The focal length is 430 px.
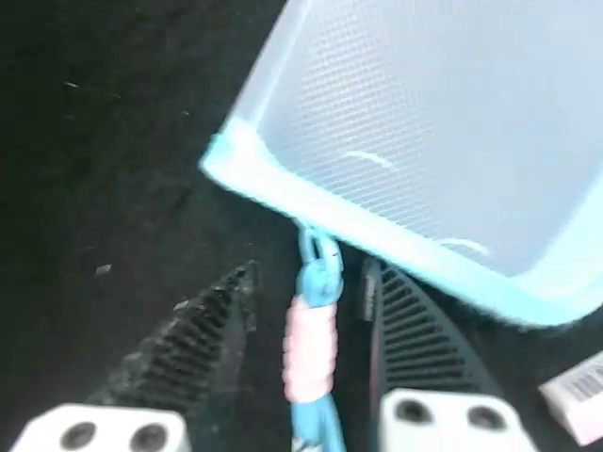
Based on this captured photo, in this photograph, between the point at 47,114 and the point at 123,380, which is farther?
the point at 47,114

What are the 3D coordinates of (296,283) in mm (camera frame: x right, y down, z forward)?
(0, 22, 149)

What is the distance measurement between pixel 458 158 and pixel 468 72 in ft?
0.090

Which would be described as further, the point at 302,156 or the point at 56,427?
the point at 302,156

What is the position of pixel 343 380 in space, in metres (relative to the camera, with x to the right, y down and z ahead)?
(0.017, 0.058, 0.156)

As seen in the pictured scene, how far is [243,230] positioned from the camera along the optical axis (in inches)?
5.73

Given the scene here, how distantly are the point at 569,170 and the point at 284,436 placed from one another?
0.454 ft

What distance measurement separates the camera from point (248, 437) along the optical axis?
0.521 ft

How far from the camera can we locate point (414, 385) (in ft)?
0.292

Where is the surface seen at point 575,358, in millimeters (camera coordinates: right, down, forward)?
(104, 51, 159)

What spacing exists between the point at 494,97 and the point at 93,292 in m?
0.149

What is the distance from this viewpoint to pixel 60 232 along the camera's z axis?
0.143 meters

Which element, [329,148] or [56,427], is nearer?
[56,427]

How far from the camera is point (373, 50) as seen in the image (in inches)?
5.41

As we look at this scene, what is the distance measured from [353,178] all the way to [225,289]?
0.059 m

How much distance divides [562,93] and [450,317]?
0.084m

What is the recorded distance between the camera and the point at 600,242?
151 millimetres

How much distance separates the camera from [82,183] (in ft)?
0.463

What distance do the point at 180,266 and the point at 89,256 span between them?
1.20 inches

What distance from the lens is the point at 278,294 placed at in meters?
0.150

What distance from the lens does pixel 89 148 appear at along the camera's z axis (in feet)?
0.458
